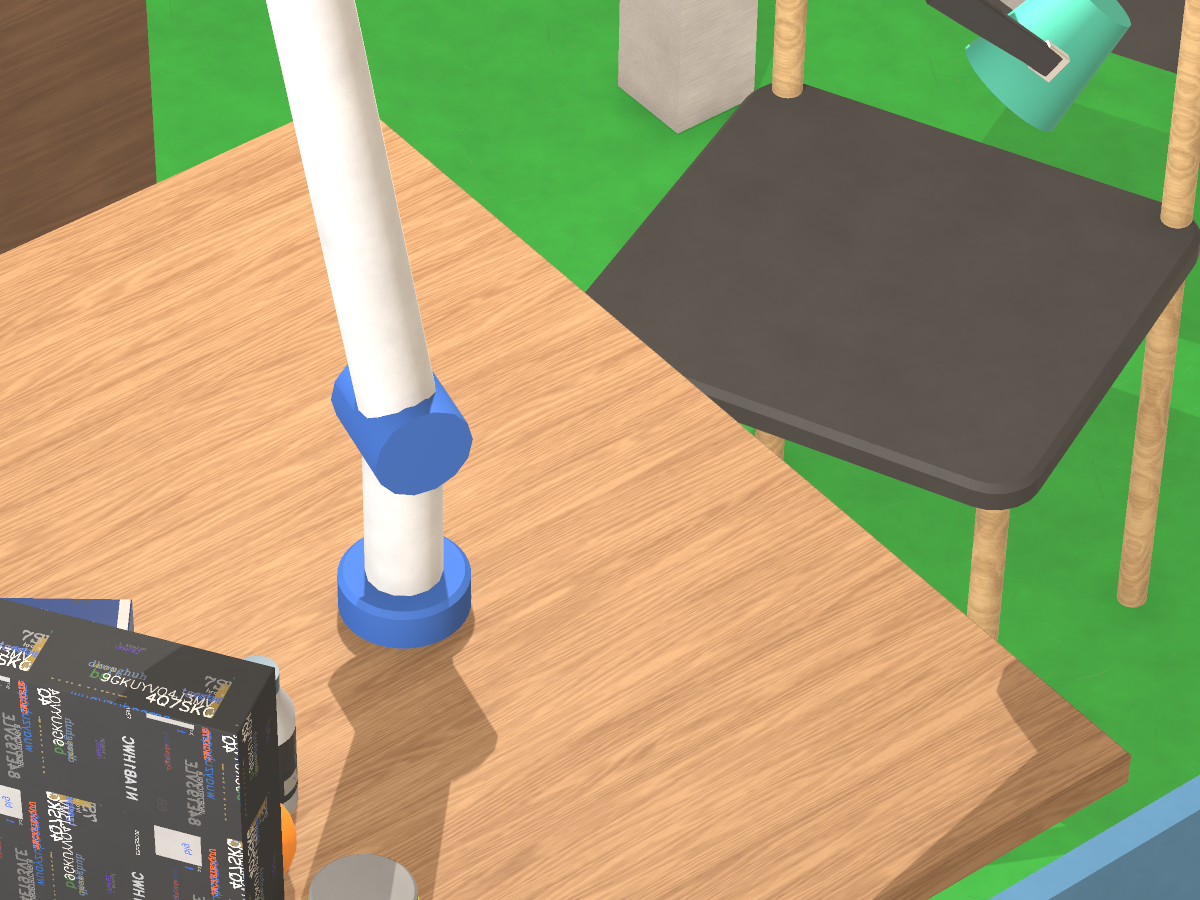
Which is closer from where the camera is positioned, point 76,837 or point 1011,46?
point 76,837

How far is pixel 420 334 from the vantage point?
3244 millimetres

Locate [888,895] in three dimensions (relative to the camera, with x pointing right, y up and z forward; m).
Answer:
(0.186, -0.288, 3.235)

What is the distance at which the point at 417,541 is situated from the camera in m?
3.35

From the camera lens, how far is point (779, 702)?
336.2 centimetres

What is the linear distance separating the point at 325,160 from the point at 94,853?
0.45 meters

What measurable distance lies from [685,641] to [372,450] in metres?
0.28

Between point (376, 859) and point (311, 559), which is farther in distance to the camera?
point (311, 559)

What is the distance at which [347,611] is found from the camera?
339.4cm

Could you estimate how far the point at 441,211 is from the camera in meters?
3.74

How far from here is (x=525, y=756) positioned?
10.896ft

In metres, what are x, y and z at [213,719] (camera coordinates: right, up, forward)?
(-0.226, -0.158, 2.931)

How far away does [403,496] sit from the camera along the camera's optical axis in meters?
3.32

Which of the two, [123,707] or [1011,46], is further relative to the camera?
[1011,46]

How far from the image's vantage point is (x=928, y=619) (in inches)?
134.77

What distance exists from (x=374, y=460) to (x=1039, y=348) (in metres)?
1.11

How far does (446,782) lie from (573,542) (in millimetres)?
247

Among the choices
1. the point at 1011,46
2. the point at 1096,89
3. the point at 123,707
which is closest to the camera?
the point at 123,707

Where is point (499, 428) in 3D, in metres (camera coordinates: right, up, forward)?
(-0.072, 0.015, 3.562)

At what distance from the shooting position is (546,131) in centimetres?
519.7

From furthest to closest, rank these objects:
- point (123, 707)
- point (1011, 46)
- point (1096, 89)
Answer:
point (1096, 89) → point (1011, 46) → point (123, 707)

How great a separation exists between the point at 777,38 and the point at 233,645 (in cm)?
124.7

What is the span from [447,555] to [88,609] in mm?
252
